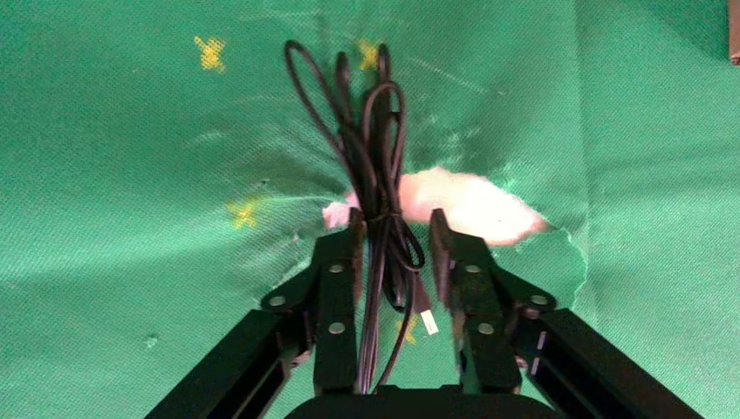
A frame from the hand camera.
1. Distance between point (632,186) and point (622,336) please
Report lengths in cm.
7.5
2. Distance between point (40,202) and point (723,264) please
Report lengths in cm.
32.1
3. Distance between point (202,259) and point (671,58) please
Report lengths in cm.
23.4
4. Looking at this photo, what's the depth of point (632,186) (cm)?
18.0
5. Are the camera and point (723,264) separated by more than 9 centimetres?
Yes.
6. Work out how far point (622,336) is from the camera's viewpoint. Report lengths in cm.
18.9
